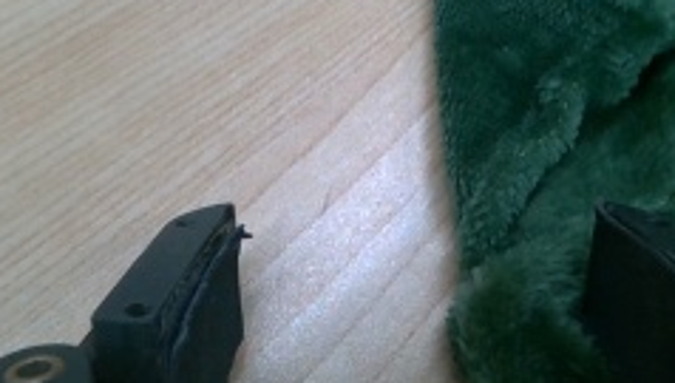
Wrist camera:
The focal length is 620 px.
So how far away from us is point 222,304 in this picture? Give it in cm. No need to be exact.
about 9 cm
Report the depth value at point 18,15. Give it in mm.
about 134 mm
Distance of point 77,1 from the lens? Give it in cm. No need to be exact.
about 14 cm
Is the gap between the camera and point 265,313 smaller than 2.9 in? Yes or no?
no
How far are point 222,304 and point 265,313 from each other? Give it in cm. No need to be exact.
about 3 cm
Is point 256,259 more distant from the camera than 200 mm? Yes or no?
no
